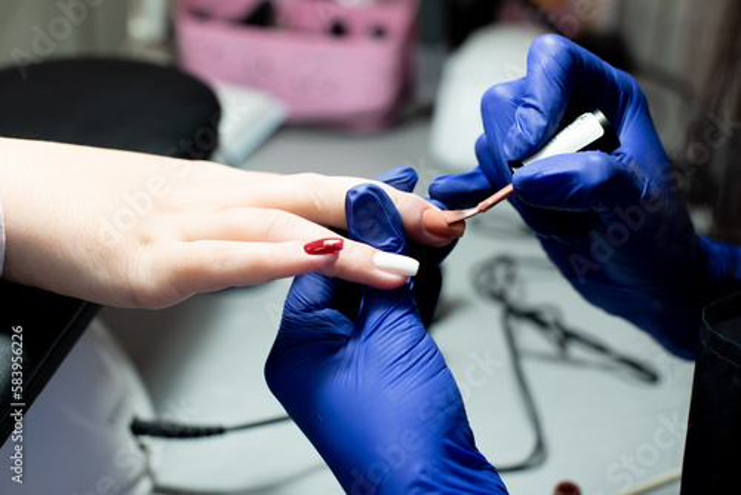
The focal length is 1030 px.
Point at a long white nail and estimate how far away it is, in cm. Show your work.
Position in the image: (396, 264)
Edges: (374, 258), (418, 268)
Apparent size = √((418 − 374)² + (268 − 258)²) = 45 px
True size ≈ 1.5 cm
Depth = focal length × true size ÷ apparent size = 1030 × 1.5 ÷ 45 = 34.3 cm
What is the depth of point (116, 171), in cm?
39.0
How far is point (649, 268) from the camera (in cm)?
39.9
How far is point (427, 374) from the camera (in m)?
0.33
